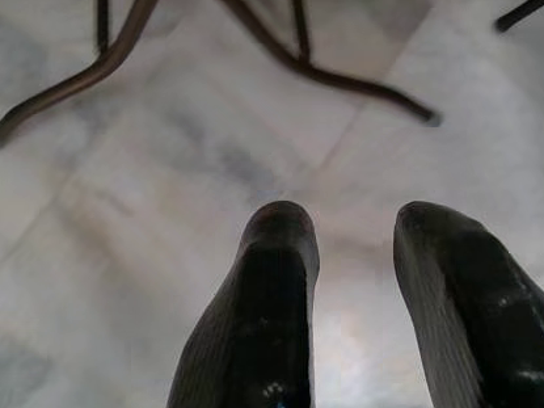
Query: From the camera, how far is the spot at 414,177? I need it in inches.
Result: 28.6 in.
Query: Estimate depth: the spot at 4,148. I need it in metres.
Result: I'd say 0.748 m.
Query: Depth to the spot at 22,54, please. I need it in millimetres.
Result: 810 mm.
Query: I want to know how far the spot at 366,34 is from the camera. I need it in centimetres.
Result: Looks like 79.8 cm.
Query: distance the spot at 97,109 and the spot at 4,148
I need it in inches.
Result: Somewhere around 5.4 in.
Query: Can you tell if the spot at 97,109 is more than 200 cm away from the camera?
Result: no
